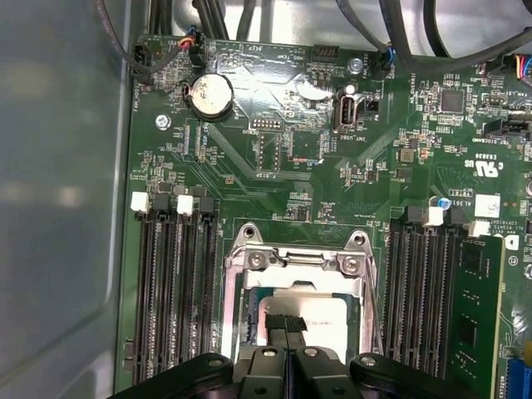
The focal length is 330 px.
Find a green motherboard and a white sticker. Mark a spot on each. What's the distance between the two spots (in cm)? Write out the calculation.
Green motherboard: at (279, 165), depth ≈ 16.9 cm
White sticker: at (486, 204), depth ≈ 17.2 cm
Offset in the image plane ≈ 11.1 cm
Depth offset = 17.2 - 16.9 = 0.3 cm
Distance = √(offset in the image plane² + depth offset²) = √(11.1² + 0.3²) = 11.1 cm
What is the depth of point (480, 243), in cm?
15.0
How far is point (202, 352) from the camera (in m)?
0.166
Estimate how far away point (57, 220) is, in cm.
11.6
